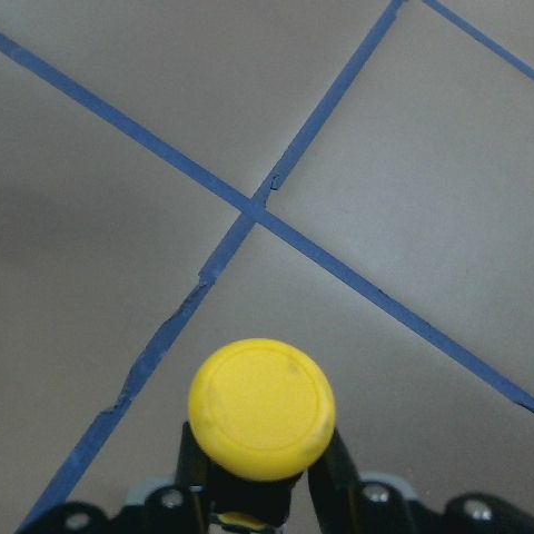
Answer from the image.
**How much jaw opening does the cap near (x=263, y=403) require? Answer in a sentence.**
The real-world width of the cap near (x=263, y=403) is close to 1.5in.

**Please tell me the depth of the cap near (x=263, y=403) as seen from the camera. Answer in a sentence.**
The camera is separated from the cap near (x=263, y=403) by 5.3in.

